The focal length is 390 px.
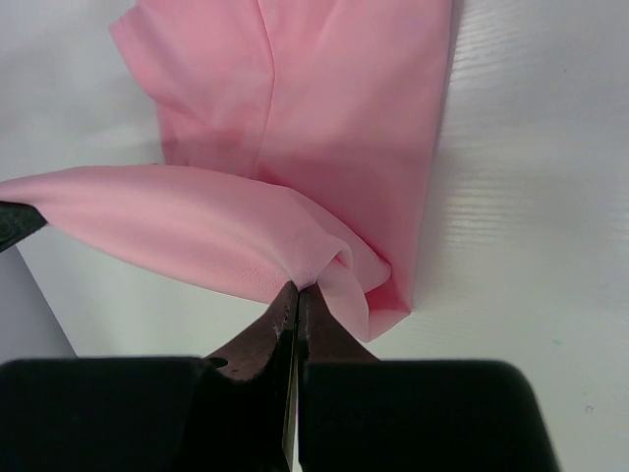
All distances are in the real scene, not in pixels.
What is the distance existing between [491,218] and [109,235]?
20.6 cm

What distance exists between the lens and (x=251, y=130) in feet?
0.858

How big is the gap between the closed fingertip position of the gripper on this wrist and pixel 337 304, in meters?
0.020

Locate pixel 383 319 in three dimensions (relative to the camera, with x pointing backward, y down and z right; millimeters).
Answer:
(-250, 51, 43)

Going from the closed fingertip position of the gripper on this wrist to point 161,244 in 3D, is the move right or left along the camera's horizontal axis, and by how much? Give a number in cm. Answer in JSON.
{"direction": "left", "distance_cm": 7.2}

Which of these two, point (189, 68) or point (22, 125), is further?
point (22, 125)

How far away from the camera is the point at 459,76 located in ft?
0.599

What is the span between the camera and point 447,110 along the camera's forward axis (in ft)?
0.630

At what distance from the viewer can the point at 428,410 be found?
31 millimetres

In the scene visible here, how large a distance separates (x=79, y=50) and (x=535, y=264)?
0.387m

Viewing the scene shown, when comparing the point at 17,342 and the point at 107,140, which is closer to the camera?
the point at 107,140

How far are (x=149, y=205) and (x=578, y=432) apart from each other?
0.903 ft

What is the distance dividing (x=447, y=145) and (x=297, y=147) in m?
0.093

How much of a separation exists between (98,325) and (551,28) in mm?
674

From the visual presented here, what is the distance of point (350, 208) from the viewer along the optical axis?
24.0 centimetres

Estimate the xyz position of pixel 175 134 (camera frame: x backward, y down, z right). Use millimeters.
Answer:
(-304, -82, -111)

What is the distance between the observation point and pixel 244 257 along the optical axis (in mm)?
164

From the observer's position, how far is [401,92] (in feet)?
0.651

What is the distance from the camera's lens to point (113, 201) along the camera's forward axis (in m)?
0.202

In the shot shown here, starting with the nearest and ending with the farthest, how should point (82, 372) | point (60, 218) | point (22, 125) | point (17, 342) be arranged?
point (82, 372) → point (60, 218) → point (22, 125) → point (17, 342)

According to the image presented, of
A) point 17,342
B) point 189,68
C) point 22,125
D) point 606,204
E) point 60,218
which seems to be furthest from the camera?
point 17,342

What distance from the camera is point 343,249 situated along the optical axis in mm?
150

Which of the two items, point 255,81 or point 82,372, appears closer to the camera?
point 82,372

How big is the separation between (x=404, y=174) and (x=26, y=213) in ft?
0.742

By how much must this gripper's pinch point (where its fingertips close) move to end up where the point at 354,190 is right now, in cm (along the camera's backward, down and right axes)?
(-8.6, -4.9, 2.8)

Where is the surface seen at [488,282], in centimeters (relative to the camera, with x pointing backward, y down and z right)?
(-22.0, 2.5, 9.8)

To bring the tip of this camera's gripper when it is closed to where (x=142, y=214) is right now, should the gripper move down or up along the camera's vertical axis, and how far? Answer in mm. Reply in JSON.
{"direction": "up", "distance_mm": 31}
